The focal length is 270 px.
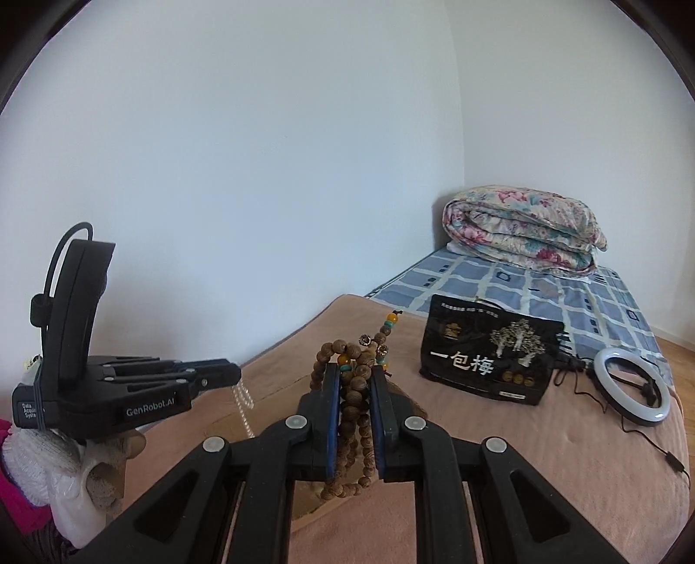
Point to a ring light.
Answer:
[632,386]

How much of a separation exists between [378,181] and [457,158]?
0.81 metres

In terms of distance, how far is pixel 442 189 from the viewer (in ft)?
3.70

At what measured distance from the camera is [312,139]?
0.51 meters

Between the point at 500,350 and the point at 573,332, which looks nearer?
the point at 500,350

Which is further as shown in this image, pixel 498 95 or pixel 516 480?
pixel 498 95

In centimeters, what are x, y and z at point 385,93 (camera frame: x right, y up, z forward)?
(11.2, 64.1, 63.9)

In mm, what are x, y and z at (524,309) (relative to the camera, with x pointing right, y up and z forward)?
(514, -28, 660)

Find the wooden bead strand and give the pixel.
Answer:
(357, 401)

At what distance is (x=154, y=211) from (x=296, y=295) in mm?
360

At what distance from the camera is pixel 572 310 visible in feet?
2.06

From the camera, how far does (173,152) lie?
0.986 ft

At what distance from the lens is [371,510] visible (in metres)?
0.25

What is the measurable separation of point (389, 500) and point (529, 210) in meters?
1.05

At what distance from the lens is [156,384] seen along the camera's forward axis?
12.1 cm

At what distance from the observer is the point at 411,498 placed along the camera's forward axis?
0.26m

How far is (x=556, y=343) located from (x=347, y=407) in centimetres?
39.3

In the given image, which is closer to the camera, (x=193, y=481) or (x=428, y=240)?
(x=193, y=481)

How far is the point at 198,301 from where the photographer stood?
417mm
